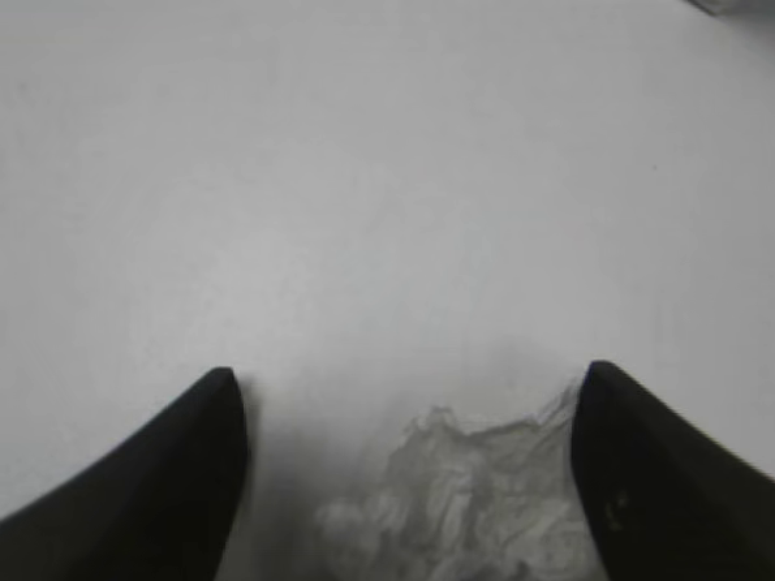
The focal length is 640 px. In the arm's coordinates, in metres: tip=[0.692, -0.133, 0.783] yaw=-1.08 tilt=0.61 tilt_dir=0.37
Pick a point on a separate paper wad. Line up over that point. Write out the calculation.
Separate paper wad: pixel (469, 515)
Where the gripper would land: (413, 423)
Error right in the picture ≈ 0.009 m
Error up in the picture ≈ -0.016 m
Picture right, in the arm's axes = (cos(yaw), sin(yaw)) = (cos(-1.08), sin(-1.08)) = (0.471, -0.882)
Picture up, in the arm's axes = (-sin(yaw), cos(yaw)) = (0.882, 0.471)
Move = error right × picture right + error up × picture up = 0.009 × (0.471, -0.882) + (-0.016) × (0.882, 0.471) = (-0.010, -0.015) m
Target = tip + move = (0.692, -0.133) + (-0.010, -0.015) = (0.682, -0.148) m
Distance to move = √((-0.010)² + (-0.015)²) = 0.018 m
Lined up to begin with (within 0.02 m)? 0.018 < 0.02, so yes
